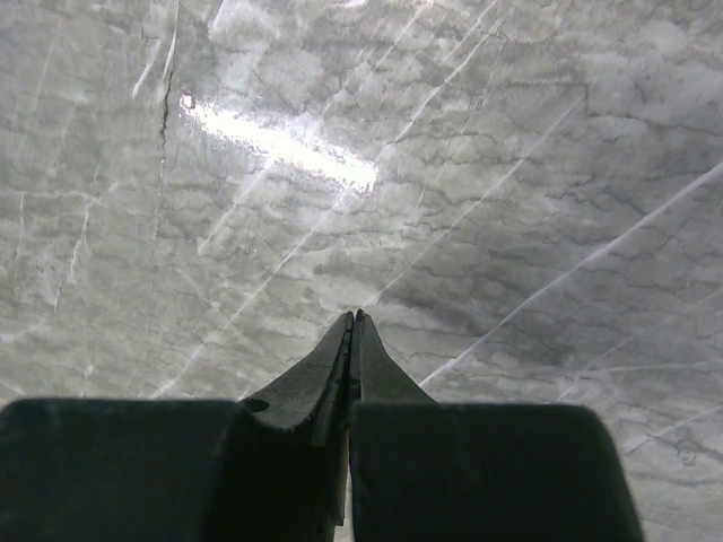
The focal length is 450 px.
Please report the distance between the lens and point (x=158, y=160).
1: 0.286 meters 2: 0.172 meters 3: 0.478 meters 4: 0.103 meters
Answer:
2
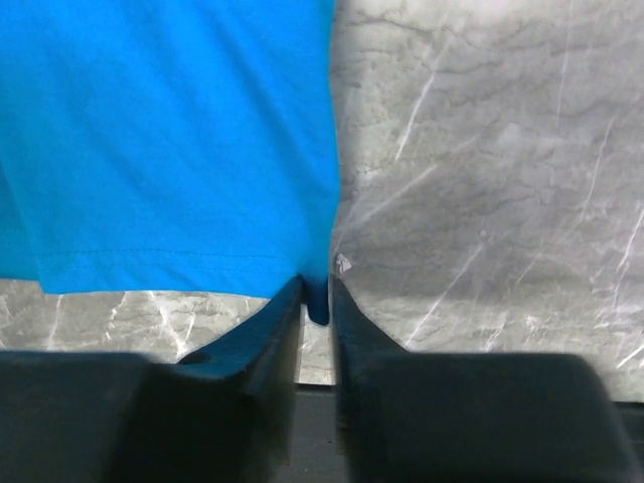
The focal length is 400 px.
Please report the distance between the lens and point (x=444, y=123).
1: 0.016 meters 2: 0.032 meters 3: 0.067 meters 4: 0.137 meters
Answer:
4
